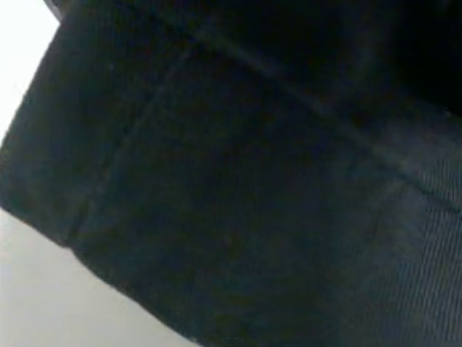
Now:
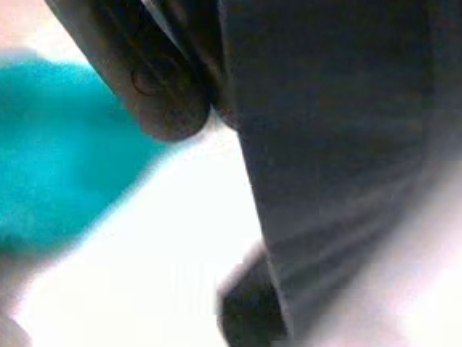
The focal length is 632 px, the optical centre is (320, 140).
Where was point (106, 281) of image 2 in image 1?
out of view
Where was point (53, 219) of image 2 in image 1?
out of view
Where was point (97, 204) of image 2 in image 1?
out of view
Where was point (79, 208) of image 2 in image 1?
out of view
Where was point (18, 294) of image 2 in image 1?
out of view
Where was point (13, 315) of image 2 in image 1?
out of view
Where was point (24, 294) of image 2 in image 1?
out of view
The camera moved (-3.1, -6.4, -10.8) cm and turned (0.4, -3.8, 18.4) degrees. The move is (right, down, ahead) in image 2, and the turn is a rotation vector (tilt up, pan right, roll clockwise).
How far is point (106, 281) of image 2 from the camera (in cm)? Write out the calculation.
In image 1: out of view, so can't triangulate
Estimated depth ≈ 33.7 cm
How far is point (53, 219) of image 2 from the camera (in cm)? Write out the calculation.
In image 1: out of view, so can't triangulate
Estimated depth ≈ 36.7 cm
